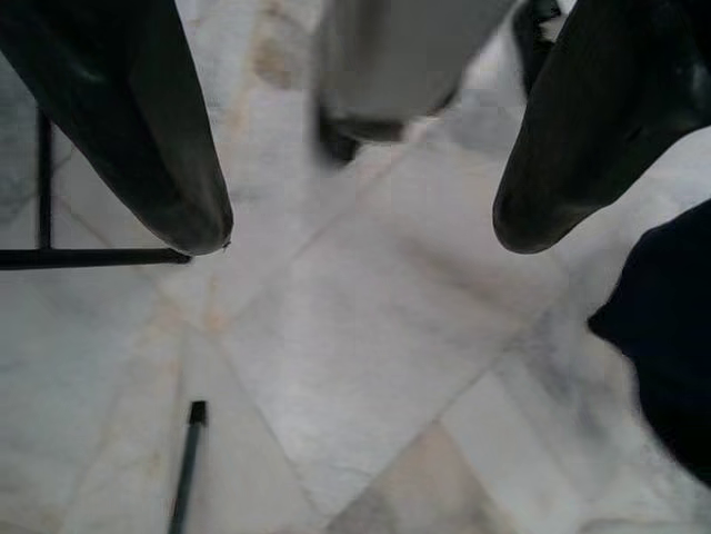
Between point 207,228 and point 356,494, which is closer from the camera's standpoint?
point 207,228

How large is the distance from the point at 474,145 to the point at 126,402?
61.4cm

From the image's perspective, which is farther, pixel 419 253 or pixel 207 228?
pixel 419 253

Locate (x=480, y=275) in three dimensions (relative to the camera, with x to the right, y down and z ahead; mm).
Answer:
(184, -1, 648)

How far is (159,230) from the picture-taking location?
0.085 metres

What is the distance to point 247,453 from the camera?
635mm

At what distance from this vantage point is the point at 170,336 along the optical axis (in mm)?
614

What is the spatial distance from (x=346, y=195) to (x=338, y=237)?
0.198 ft

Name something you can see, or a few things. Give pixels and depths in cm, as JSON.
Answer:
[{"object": "marble floor", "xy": [367, 333], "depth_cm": 63.9}]

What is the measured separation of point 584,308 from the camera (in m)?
0.666

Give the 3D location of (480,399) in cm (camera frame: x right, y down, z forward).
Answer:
(18.8, 18.5, 65.9)

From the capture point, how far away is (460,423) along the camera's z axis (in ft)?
2.163

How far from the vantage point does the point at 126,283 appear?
0.604m

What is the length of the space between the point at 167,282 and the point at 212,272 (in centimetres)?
6.3

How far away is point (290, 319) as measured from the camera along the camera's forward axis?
628 mm

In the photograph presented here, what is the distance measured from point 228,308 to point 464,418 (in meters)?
0.382

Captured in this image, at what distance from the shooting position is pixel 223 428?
63.0cm

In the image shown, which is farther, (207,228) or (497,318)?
(497,318)
